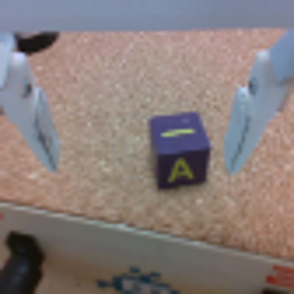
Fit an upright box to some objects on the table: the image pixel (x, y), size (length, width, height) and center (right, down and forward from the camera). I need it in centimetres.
1. purple letter cube: [180, 141]; [3.5, 3.4, 3.7]; [2.0, 0.4, 24.7] cm

